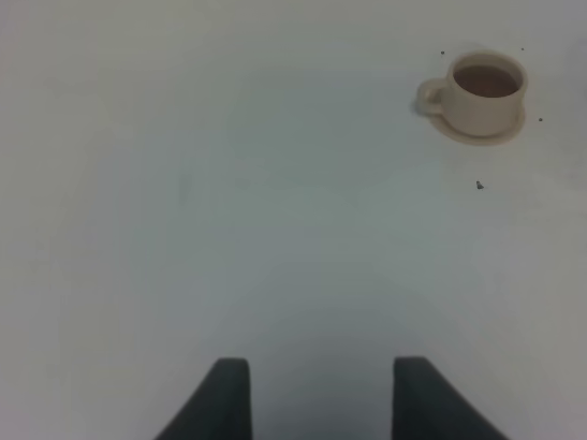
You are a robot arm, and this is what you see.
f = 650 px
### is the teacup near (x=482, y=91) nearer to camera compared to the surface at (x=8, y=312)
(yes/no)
No.

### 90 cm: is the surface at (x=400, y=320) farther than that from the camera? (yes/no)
No.

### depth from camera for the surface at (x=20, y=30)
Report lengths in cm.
56.2 cm or so.

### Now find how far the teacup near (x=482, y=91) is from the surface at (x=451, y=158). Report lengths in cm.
Approximately 6.1 cm.

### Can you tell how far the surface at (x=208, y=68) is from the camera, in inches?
Somewhere near 20.8 in.

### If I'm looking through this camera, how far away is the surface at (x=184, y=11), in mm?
It's about 574 mm away.

